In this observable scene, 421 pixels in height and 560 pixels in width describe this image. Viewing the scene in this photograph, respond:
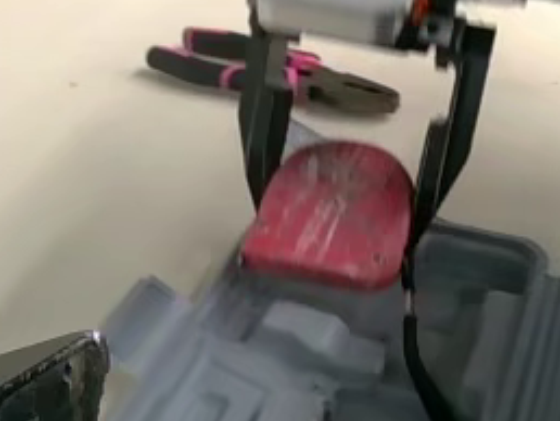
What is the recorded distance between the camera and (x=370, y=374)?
295 millimetres

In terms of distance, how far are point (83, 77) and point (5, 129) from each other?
67 millimetres

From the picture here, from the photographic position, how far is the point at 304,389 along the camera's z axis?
0.959ft

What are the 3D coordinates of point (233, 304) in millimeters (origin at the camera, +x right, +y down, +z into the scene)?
(-17, 36, 324)

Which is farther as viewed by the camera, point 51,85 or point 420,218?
point 51,85

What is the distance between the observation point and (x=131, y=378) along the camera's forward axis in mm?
299

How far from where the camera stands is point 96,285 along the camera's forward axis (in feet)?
1.168

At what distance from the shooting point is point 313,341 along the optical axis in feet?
1.014

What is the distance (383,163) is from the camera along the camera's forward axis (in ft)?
1.050

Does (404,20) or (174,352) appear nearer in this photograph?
(404,20)

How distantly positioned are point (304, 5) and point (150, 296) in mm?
134

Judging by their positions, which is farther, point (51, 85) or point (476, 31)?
point (51, 85)

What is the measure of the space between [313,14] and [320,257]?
86mm

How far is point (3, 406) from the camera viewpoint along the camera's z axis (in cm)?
7.3

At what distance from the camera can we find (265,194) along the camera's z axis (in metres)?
0.318

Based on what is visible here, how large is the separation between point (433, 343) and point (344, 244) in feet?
0.162

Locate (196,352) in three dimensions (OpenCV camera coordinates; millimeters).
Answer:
(-29, 51, 306)

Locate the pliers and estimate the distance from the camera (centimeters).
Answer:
(339,90), 47.1 centimeters
